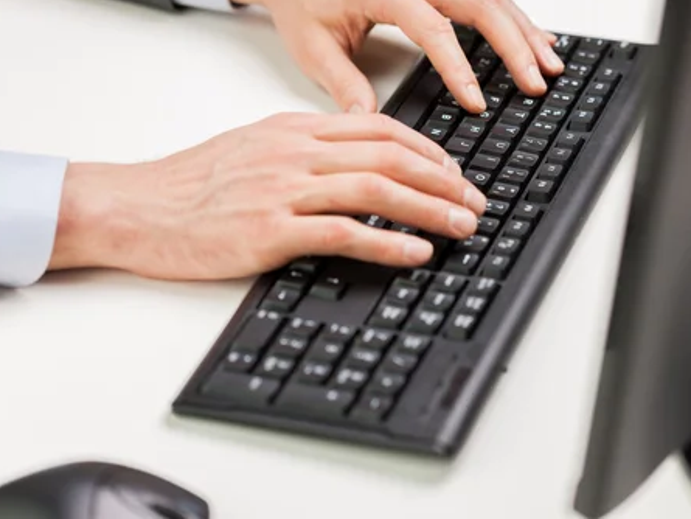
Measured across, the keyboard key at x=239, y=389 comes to 0.014 meters.
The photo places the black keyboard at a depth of 1.180 meters.
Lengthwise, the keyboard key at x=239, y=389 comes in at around 0.037 meters.
